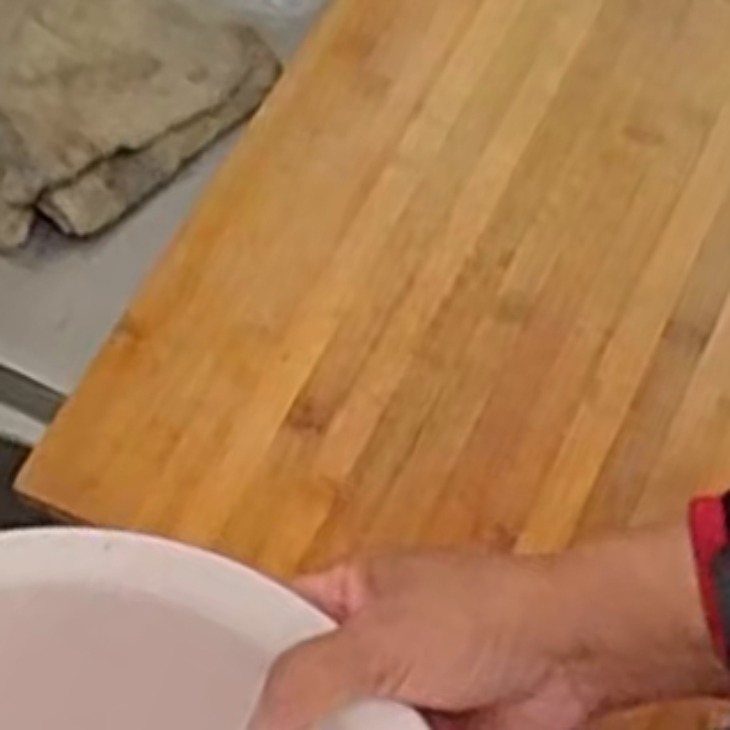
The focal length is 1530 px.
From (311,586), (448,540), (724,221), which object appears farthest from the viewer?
(724,221)

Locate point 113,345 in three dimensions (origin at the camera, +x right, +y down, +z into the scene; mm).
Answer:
(-111, -9, 676)

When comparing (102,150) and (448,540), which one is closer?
(448,540)

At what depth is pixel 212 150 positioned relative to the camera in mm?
767

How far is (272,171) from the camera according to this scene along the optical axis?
0.727 m

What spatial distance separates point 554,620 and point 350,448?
0.684 ft

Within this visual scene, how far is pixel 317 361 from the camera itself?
2.223 ft

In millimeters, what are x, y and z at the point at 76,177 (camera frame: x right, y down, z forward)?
(-138, -90, 737)

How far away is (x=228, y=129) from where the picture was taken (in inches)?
30.32

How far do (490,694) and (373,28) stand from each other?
16.46 inches

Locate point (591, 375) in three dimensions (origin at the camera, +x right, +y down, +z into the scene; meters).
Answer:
(0.097, 0.005, 0.657)

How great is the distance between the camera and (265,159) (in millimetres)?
732

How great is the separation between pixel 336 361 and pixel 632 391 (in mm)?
129

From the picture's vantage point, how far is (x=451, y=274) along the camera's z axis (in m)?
0.693

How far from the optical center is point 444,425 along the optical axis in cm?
64.8

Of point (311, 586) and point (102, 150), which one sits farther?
point (102, 150)

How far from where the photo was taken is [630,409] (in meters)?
0.645

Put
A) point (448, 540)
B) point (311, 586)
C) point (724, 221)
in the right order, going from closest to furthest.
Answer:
point (311, 586)
point (448, 540)
point (724, 221)

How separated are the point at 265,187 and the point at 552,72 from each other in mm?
158

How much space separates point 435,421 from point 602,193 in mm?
145

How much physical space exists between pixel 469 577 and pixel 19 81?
16.57 inches

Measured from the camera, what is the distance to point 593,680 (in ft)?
1.501
